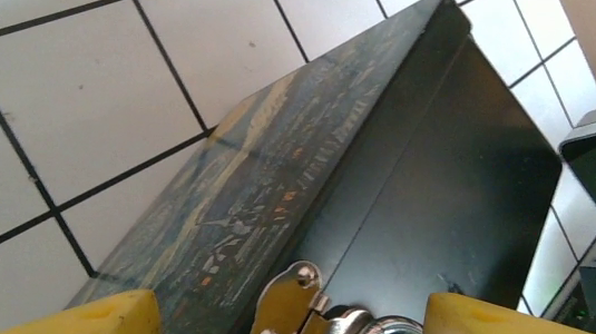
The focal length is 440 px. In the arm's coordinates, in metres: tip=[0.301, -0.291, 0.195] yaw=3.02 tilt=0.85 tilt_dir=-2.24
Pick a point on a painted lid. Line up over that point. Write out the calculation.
Painted lid: pixel (265, 185)
Going straight down, the gripper lands at: (272, 309)
Error right in the image: about 0.016 m
Error up in the image: about 0.034 m
Image right, in the arm's axes = (cos(yaw), sin(yaw)) = (cos(3.02), sin(3.02)) = (-0.993, 0.121)
Image up, in the arm's axes = (-sin(yaw), cos(yaw)) = (-0.121, -0.993)
Move = error right * image right + error up * image up = 0.016 * (-0.993, 0.121) + 0.034 * (-0.121, -0.993) = (-0.020, -0.032) m
Target = tip + move = (0.301, -0.291) + (-0.020, -0.032) = (0.281, -0.323) m
Length of the move = sqrt((-0.020)^2 + (-0.032)^2) = 0.038 m
Lined up before moving (within 0.02 m)? 0.038 >= 0.02, so no
